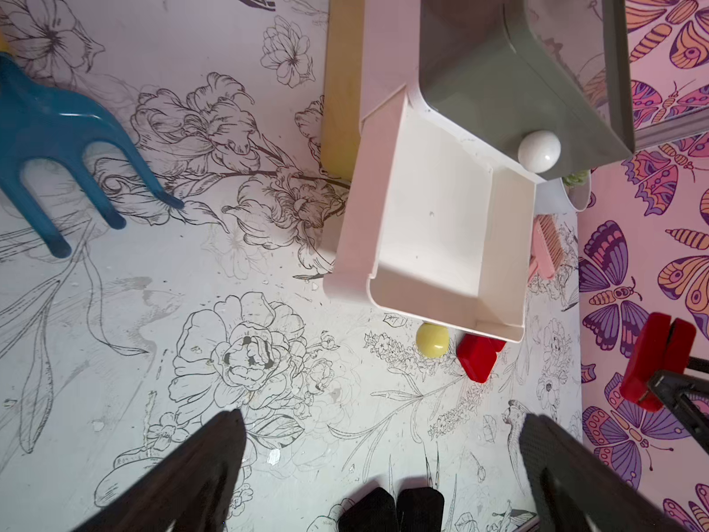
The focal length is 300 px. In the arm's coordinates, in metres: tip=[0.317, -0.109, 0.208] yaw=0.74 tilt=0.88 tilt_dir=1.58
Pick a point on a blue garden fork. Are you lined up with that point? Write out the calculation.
Blue garden fork: pixel (51, 138)
Where the gripper would land if lowered vertically: (233, 354)
Offset right in the picture ≈ -0.117 m
Offset up in the picture ≈ 0.136 m
Picture right, in the arm's axes = (cos(yaw), sin(yaw)) = (cos(0.74), sin(0.74)) = (0.738, 0.674)
Picture up, in the arm's axes = (-sin(yaw), cos(yaw)) = (-0.674, 0.738)
Move = offset right * picture right + offset up * picture up = -0.117 * (0.738, 0.674) + 0.136 * (-0.674, 0.738) = (-0.178, 0.022) m
New position = tip + move = (0.317, -0.109) + (-0.178, 0.022) = (0.139, -0.087) m
Length of the move = sqrt((-0.178)^2 + 0.022^2) = 0.179 m
Lined up (within 0.02 m)? 0.179 >= 0.02, so no
